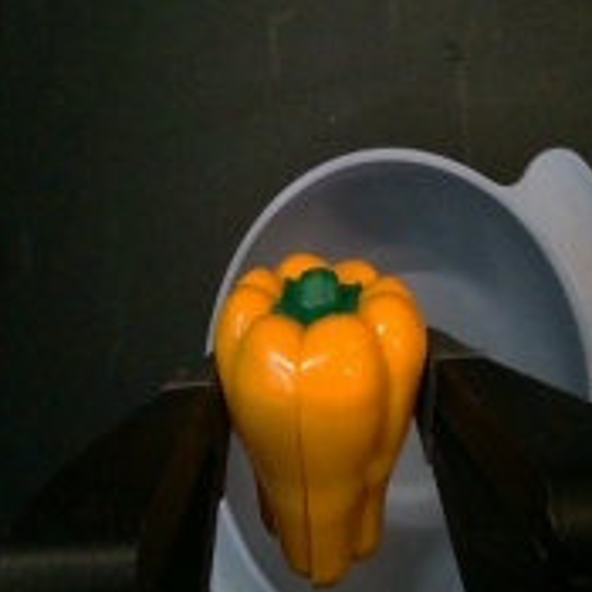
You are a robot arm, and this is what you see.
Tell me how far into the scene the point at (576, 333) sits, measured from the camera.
13.9 centimeters
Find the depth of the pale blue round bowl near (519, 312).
16.5 centimeters
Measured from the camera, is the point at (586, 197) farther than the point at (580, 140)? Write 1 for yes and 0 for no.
0
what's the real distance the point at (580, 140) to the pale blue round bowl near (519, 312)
5.0 centimeters
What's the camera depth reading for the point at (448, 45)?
18.3 centimeters
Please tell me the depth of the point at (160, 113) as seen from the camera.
21.8 centimeters
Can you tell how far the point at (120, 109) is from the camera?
22.3 centimeters
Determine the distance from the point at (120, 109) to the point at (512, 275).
16.3 centimeters
